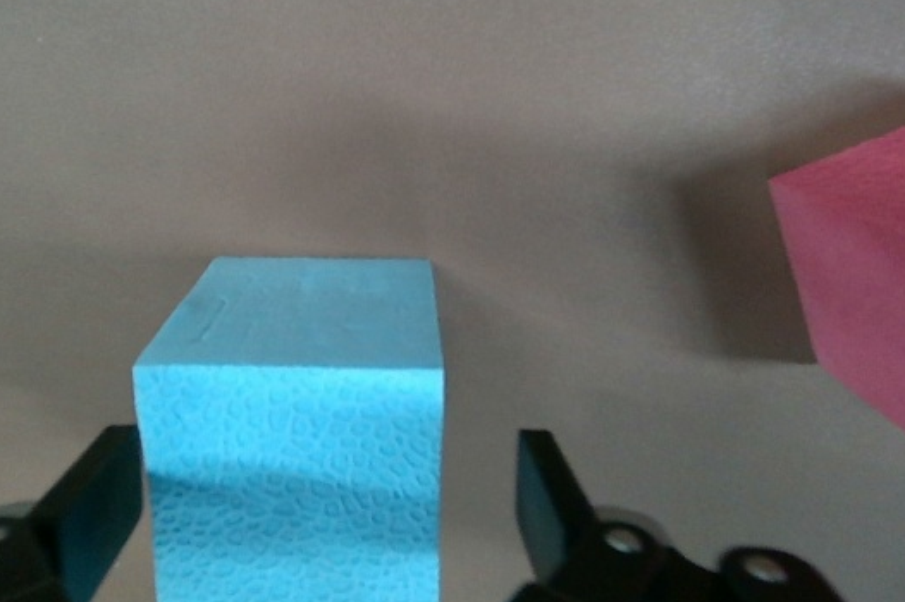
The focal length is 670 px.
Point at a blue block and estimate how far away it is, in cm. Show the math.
Pixel: (289, 386)
Edge pixels: (141, 436), (441, 436)
Size in pixels = 441 - 141 = 300 px
Actual size ≈ 5.7 cm
Depth = focal length · actual size / size in pixels = 670 · 5.7 / 300 = 12.7 cm
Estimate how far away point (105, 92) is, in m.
0.172
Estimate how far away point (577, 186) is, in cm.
17.8
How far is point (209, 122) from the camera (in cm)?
17.4
